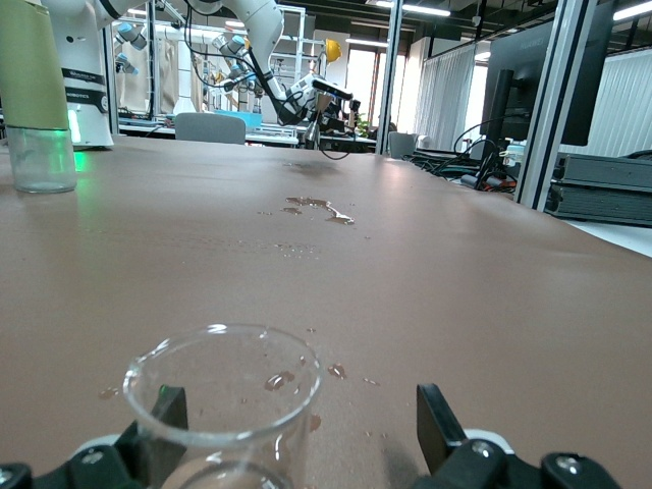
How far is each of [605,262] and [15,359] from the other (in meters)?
0.547

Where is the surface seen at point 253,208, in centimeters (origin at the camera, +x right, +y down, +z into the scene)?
(-10.6, -5.4, 56.0)

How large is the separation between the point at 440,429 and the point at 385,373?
0.099 m

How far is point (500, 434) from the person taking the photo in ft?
0.580

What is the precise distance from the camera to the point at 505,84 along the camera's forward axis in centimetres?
116.0

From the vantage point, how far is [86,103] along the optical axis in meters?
0.990

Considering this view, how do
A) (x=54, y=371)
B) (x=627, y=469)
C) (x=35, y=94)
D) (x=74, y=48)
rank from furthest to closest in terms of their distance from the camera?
(x=74, y=48), (x=35, y=94), (x=54, y=371), (x=627, y=469)

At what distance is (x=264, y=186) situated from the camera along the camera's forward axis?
0.736 metres

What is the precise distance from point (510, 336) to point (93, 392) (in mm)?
246

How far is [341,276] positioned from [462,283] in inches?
4.26

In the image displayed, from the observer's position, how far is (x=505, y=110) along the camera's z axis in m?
1.217

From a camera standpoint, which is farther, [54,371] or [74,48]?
[74,48]

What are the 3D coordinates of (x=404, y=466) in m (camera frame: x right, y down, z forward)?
(0.031, 0.087, 0.156)

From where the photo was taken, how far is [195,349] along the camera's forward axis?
8.42 inches

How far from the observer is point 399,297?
310 millimetres

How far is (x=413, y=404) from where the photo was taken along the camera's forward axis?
191 millimetres

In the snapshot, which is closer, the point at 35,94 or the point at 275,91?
the point at 35,94

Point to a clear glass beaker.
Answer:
(224,392)
